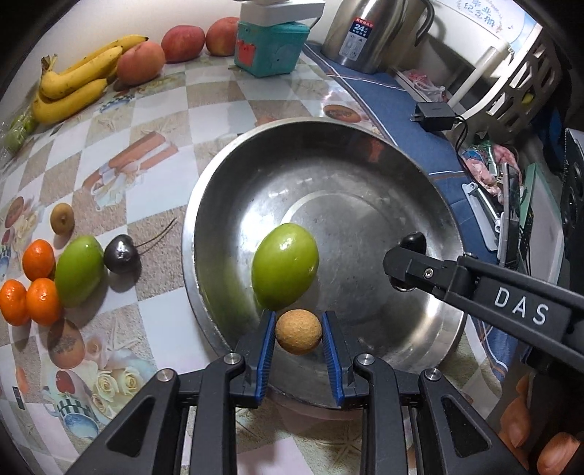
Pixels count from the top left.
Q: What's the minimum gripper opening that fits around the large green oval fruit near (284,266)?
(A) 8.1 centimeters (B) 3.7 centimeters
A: (B)
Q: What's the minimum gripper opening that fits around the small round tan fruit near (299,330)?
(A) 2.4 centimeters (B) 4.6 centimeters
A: (A)
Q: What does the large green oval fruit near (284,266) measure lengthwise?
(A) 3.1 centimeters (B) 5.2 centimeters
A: (B)
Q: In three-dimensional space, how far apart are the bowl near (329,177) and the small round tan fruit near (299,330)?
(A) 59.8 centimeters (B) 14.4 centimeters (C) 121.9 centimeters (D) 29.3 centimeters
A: (B)
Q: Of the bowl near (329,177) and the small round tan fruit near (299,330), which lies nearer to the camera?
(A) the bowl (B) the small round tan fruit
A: (B)
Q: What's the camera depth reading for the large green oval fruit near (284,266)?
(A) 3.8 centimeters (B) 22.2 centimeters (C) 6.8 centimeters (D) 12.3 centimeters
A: (D)
